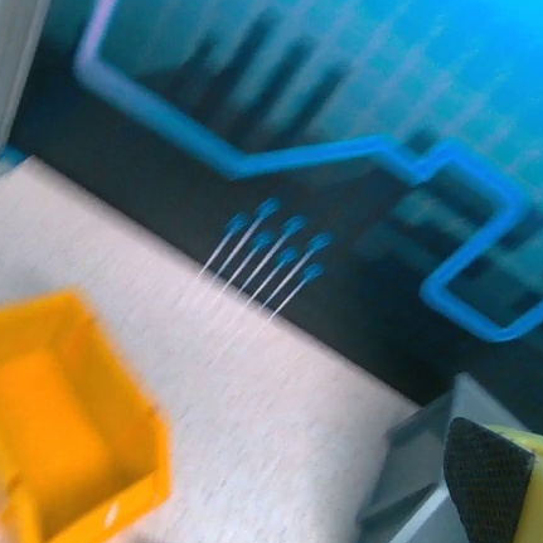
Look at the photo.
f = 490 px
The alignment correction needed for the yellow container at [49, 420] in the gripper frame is 13.4 cm to the left and 22.0 cm down.
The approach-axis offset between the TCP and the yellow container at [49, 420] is 23.0 cm.
